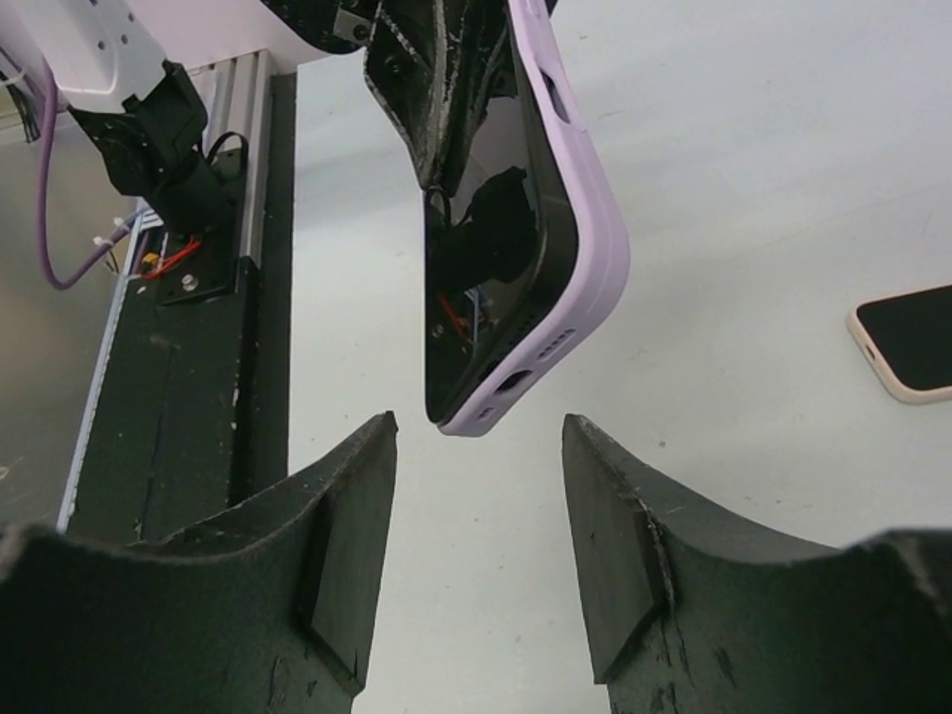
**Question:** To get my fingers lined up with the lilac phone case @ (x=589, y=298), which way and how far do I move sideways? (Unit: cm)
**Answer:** About 2cm to the right.

